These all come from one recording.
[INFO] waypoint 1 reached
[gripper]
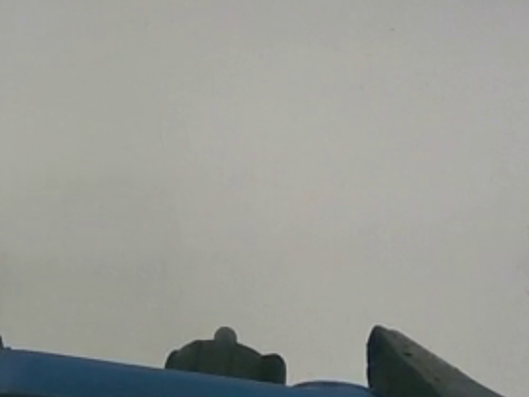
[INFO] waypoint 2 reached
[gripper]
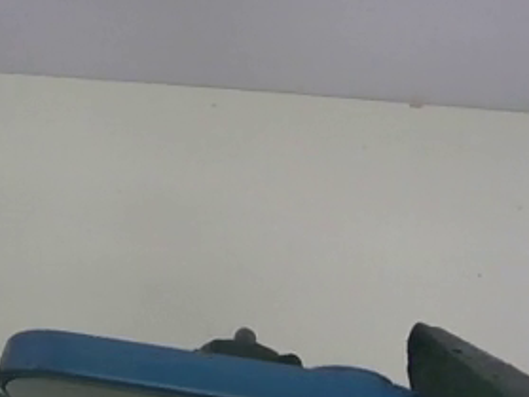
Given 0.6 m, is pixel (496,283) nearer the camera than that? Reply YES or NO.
YES
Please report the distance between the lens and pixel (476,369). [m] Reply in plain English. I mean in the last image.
From the lens, pixel (476,369) is about 0.119 m away.
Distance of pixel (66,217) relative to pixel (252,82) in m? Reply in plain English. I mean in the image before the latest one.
In the real scene, pixel (252,82) and pixel (66,217) are separated by 0.157 m, point to point.
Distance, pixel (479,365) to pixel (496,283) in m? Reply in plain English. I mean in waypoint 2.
The distance from pixel (479,365) to pixel (496,283) is 0.340 m.
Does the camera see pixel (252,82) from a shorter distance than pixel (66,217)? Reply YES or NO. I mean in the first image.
NO
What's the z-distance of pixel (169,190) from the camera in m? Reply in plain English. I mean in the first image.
The camera is separated from pixel (169,190) by 0.442 m.
